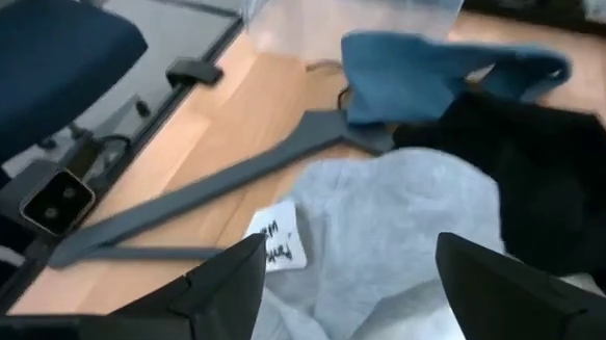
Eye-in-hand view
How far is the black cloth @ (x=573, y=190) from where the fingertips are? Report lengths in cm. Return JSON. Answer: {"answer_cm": 19.9}
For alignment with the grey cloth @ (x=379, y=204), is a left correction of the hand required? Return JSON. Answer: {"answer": false}
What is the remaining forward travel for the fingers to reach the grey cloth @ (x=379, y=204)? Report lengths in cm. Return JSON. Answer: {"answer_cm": 4.7}
